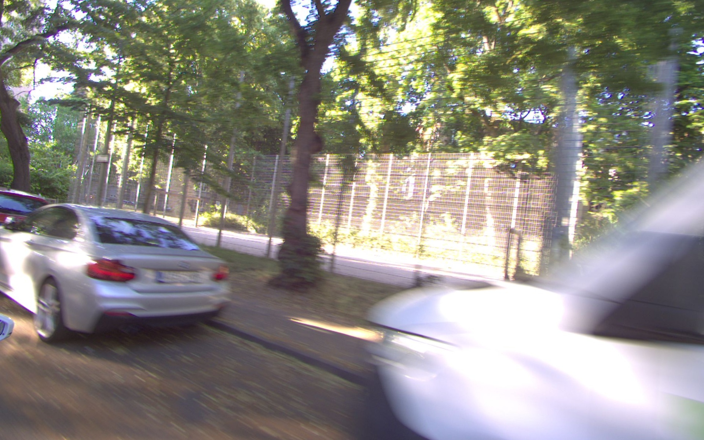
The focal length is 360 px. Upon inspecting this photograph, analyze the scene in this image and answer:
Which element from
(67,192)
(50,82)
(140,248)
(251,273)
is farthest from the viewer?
(67,192)

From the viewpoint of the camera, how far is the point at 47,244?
402cm

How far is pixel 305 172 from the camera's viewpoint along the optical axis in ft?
24.0

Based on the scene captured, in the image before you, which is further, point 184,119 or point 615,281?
point 184,119

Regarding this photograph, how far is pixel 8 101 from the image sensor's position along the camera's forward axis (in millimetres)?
14980

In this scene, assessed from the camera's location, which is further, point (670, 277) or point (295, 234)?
point (295, 234)

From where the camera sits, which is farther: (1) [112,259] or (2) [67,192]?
(2) [67,192]

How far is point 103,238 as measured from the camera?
3830 millimetres

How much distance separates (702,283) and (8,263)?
6349 mm

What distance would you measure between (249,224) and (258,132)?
18341mm

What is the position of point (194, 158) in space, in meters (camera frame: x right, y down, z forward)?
(-5.01, -2.15, 11.37)

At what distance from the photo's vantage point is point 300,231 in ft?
24.2

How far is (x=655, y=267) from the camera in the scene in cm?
120

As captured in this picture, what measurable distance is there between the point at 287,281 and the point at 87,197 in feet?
58.5

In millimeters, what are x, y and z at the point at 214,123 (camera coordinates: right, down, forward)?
(-4473, -3298, 11622)

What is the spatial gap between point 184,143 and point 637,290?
42.5 feet

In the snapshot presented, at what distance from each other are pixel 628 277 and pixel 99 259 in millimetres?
4075

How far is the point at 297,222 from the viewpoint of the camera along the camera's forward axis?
7.45 m

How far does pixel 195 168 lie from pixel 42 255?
274 inches

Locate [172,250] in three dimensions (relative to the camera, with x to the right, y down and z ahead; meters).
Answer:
(-2.10, 0.23, 4.19)

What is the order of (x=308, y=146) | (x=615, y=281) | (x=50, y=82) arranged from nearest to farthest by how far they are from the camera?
1. (x=615, y=281)
2. (x=308, y=146)
3. (x=50, y=82)

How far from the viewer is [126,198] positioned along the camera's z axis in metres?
16.8

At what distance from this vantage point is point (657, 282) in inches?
41.7
